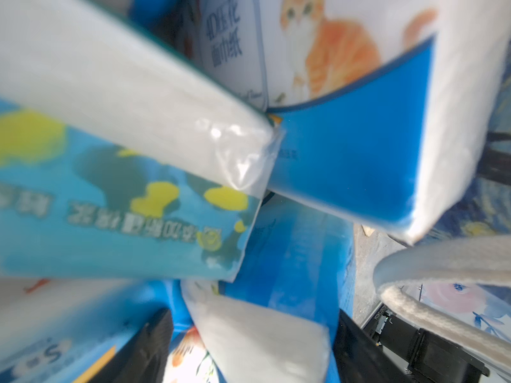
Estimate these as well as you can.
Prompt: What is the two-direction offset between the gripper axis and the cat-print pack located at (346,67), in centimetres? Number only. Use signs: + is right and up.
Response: (2.1, 9.0)

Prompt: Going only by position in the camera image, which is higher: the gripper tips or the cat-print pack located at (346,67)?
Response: the cat-print pack located at (346,67)

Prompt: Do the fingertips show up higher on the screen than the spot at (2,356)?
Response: yes

